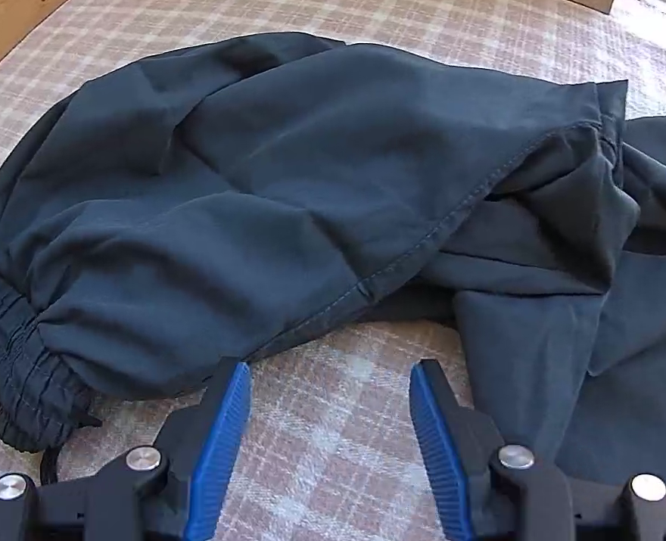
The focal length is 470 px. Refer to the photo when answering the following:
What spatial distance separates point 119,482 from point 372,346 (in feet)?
0.561

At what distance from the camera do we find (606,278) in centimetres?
19.5

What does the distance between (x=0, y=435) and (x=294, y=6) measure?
1.250ft

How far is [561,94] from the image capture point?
0.207 m

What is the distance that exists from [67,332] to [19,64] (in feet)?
1.104

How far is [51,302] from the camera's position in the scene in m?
0.213

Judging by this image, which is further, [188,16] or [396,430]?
[188,16]

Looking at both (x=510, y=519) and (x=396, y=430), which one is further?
(x=396, y=430)

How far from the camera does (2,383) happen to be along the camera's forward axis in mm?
190

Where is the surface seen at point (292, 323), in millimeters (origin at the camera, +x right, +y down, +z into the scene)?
(-18, 23, 203)

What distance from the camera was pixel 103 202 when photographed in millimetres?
237

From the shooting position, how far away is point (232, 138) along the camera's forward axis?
0.831 ft

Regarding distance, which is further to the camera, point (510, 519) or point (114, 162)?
point (114, 162)

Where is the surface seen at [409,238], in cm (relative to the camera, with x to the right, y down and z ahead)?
(3.3, -1.4, 20.2)

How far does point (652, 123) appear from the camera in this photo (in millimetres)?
266

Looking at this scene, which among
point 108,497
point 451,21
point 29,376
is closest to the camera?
point 108,497

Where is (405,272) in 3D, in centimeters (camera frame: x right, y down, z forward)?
(3.2, 0.1, 20.5)

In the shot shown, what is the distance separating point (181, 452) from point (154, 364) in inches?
5.14

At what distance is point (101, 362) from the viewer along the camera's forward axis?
19.4cm

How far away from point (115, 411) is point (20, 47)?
15.98 inches

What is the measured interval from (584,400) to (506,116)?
14.2 cm

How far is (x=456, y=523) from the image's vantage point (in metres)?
0.068

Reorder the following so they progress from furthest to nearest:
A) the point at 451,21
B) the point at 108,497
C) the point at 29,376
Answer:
the point at 451,21 → the point at 29,376 → the point at 108,497
